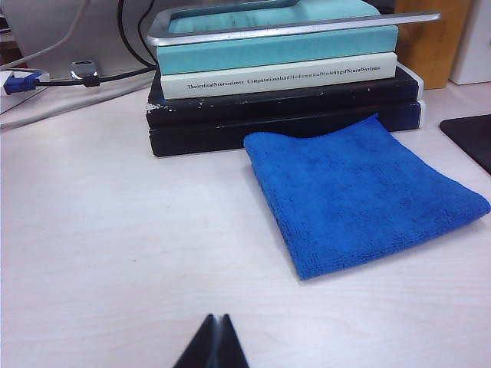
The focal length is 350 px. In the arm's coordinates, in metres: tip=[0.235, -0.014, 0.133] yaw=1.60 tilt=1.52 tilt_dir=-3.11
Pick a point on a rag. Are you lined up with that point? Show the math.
Rag: pixel (359, 190)
Going straight down, the gripper lands: below the picture
Gap right in the picture ~ 0.089 m
Gap up in the picture ~ 0.184 m
Picture right, in the arm's axes = (cos(yaw), sin(yaw)) = (cos(1.60), sin(1.60)) = (-0.029, 1.000)
Picture up, in the arm's axes = (-sin(yaw), cos(yaw)) = (-1.000, -0.029)
Move = gap right * picture right + gap up * picture up = 0.089 * (-0.029, 1.000) + 0.184 * (-1.000, -0.029) = (-0.187, 0.084) m
Target = tip + move = (0.235, -0.014) + (-0.187, 0.084) = (0.048, 0.070) m
Distance to move = sqrt((-0.187)**2 + 0.084**2) = 0.205 m
Lined up (within 0.02 m)? 0.205 >= 0.02, so no
